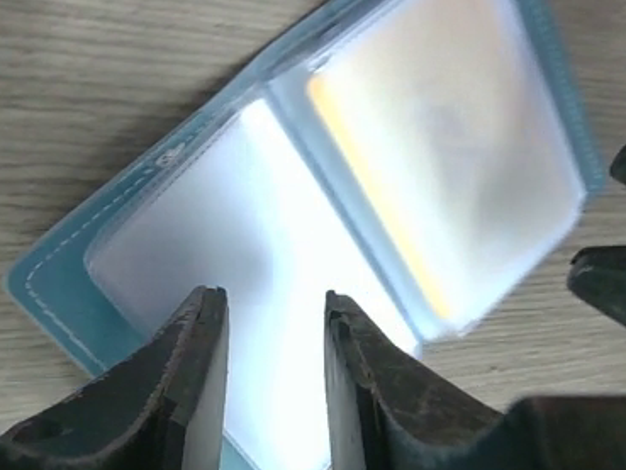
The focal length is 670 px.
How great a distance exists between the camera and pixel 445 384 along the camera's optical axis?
92 mm

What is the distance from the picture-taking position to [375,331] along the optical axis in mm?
115

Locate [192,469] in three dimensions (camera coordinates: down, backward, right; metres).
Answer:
(0.031, -0.087, -0.016)

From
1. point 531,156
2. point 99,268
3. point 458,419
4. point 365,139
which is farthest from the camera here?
point 531,156

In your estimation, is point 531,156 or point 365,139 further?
point 531,156

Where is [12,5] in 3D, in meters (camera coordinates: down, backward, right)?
(-0.048, -0.136, -0.063)

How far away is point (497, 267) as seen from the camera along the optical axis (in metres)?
0.202

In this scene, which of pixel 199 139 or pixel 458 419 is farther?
pixel 199 139

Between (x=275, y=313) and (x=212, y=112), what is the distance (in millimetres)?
52

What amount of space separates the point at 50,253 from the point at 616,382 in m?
0.220

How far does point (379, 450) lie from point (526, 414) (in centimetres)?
3.4

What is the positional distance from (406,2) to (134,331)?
102 millimetres

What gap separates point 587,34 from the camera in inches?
8.13

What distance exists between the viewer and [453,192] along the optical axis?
0.610ft

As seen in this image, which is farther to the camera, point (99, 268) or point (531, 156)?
point (531, 156)

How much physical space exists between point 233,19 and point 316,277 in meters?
0.067

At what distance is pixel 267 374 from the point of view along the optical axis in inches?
6.69

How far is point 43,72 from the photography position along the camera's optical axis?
0.143 m

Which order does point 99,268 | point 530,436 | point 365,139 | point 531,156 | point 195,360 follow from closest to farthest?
point 530,436
point 195,360
point 99,268
point 365,139
point 531,156

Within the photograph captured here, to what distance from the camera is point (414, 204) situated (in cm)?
18.1

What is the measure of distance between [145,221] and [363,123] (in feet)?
0.193

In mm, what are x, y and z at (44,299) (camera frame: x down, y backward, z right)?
(15, -151, -62)

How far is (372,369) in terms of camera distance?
0.096m
